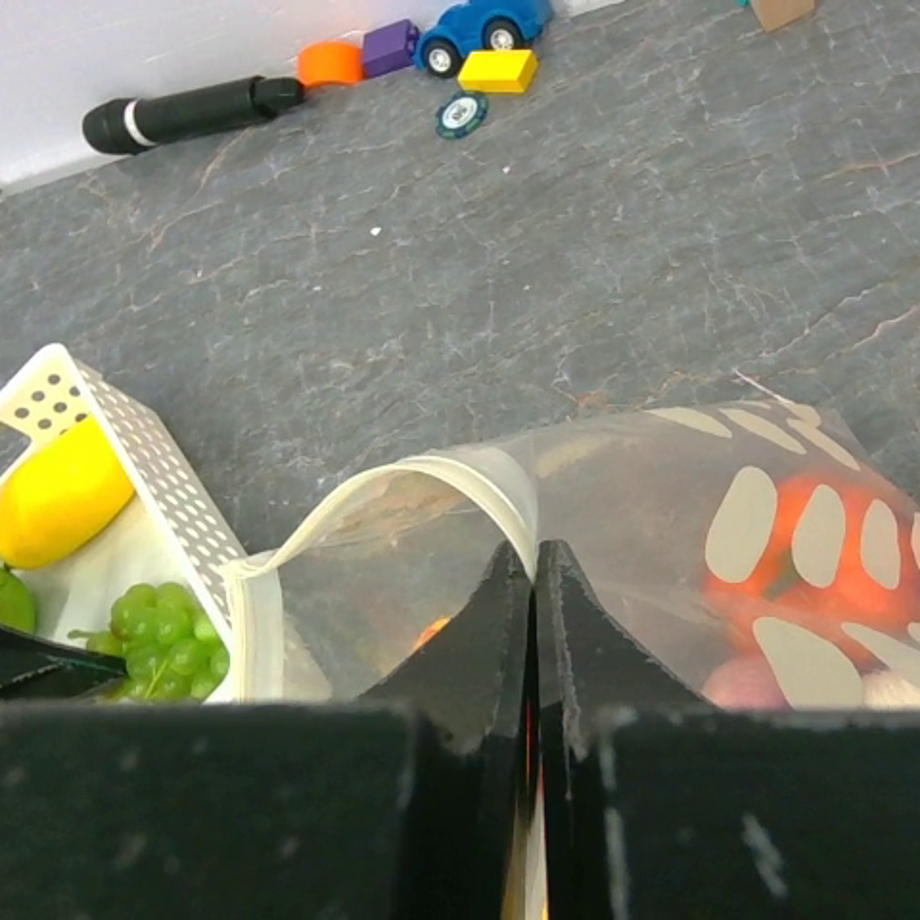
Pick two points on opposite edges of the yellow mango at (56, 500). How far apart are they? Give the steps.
Physical span ≈ 6.1 cm
Edge pixels: (27, 460), (86, 541)
Span in pixels = sqrt((86 - 27)^2 + (541 - 460)^2) = 100 px
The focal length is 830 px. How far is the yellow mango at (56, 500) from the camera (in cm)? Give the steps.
Distance from the camera = focal length * physical span / span in pixels = 830 * 6.1 / 100 = 50.6 cm
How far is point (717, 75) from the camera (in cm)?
48.6
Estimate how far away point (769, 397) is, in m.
0.396
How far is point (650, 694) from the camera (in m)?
0.080
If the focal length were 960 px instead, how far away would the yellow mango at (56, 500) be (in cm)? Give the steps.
Distance from the camera = focal length * physical span / span in pixels = 960 * 6.1 / 100 = 58.6 cm
